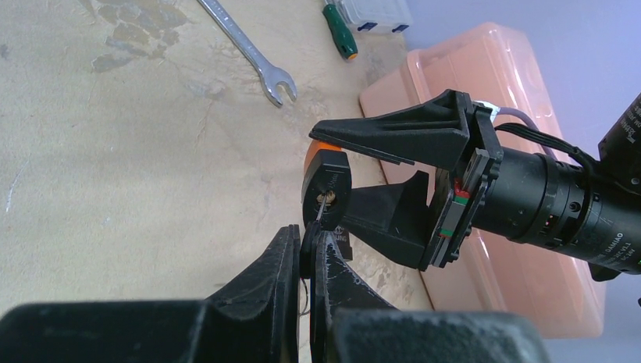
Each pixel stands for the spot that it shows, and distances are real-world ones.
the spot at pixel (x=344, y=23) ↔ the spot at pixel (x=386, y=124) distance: 37.9 centimetres.
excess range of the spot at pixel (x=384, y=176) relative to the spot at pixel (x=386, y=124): 33.1 centimetres.
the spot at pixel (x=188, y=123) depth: 32.4 centimetres.
